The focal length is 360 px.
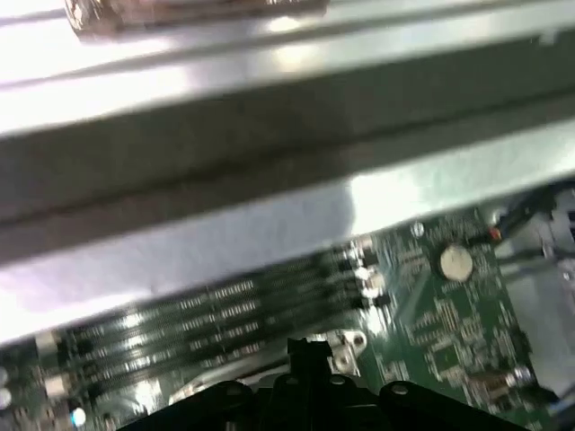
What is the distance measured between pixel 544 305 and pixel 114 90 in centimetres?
29.3

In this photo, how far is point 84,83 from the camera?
0.191 metres

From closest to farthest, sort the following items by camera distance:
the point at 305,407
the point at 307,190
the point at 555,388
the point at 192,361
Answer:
1. the point at 307,190
2. the point at 305,407
3. the point at 192,361
4. the point at 555,388

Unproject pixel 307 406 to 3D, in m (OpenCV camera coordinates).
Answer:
(0.006, 0.052, 0.098)

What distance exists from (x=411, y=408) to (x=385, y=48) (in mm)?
201

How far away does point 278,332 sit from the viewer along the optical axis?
18.1 centimetres

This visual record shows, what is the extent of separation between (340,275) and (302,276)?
0.80 inches

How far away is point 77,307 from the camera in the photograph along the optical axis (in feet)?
0.108

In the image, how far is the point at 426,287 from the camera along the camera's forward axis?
0.656 ft

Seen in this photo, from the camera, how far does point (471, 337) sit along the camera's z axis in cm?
20.1

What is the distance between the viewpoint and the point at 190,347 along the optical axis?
174 millimetres

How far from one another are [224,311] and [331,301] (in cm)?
5.6

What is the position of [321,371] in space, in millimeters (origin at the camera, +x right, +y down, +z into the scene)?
(12, 53, 124)

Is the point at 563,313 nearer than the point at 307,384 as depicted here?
No

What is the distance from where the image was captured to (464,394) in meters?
0.196

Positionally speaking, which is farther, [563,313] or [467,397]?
[563,313]

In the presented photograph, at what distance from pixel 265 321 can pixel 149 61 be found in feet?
0.515

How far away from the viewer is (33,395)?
16.1cm

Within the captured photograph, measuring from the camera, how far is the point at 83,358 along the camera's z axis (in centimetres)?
16.0

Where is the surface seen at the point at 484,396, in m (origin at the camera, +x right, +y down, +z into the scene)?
(0.111, 0.099, 0.197)

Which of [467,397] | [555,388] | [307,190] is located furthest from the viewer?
[555,388]

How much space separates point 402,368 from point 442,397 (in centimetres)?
9.5

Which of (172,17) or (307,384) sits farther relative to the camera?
(172,17)
